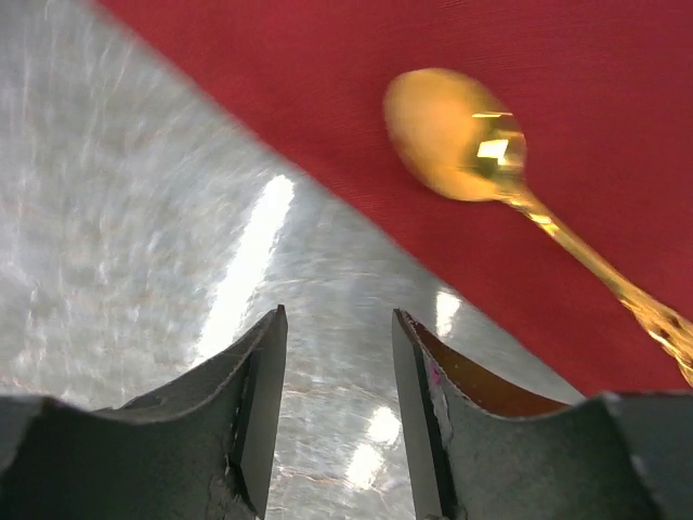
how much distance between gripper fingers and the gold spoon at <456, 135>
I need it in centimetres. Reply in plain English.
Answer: The gap between the jaw tips and the gold spoon at <456, 135> is about 8.5 centimetres.
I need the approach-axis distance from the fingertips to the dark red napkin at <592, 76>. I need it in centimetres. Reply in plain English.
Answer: The remaining forward travel before the fingers are even with the dark red napkin at <592, 76> is 10.0 centimetres.
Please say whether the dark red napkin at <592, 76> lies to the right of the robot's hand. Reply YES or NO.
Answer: YES.
